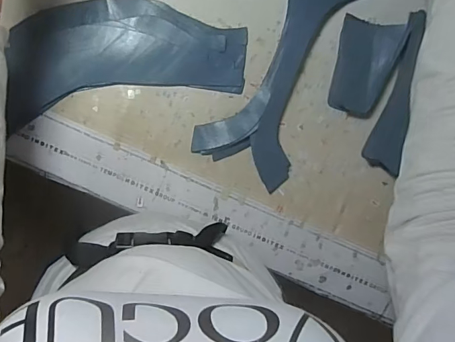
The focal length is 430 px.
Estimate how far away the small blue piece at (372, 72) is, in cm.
47.2
